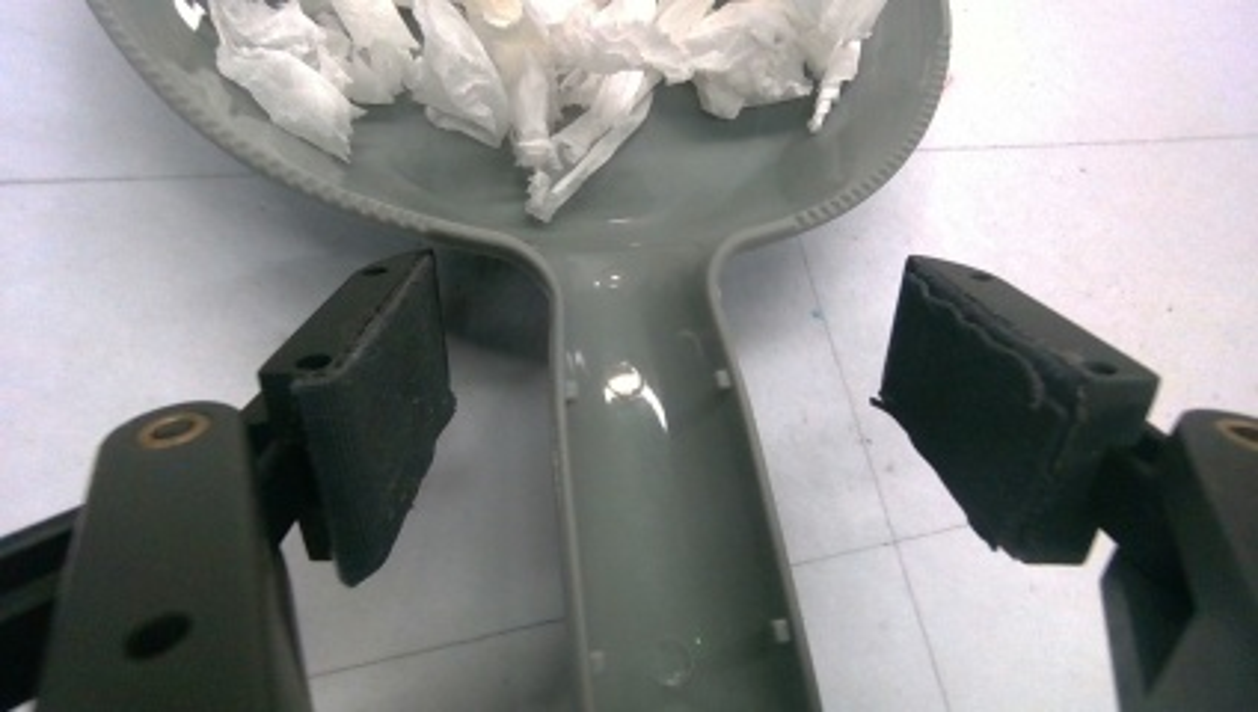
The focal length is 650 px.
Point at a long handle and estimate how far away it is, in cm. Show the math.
Pixel: (683, 615)
Edges: (561, 496), (764, 474)
Size in pixels = sqrt((764 - 561)^2 + (496 - 474)^2) = 204 px
Physical size: about 2.7 cm
Distance = focal length * physical size / size in pixels = 650 * 2.7 / 204 = 8.6 cm
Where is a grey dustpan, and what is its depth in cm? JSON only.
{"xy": [713, 185], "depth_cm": 14.1}
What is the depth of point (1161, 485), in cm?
6.7
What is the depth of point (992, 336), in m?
0.082
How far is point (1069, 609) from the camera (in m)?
0.129
